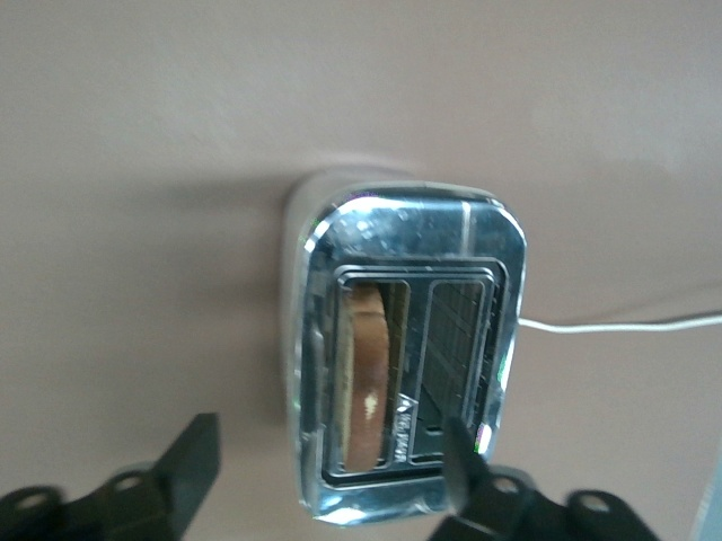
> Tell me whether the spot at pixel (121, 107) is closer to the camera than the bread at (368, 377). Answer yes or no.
No.
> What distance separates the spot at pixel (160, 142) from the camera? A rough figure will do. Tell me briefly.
The spot at pixel (160, 142) sits about 38 centimetres away.
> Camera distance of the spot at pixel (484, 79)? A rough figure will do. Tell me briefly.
I'd say 43 centimetres.
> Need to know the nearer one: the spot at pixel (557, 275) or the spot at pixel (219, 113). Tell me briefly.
It's the spot at pixel (219, 113).
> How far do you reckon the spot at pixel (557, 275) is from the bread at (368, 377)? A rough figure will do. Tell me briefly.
Straight line: 36 centimetres.
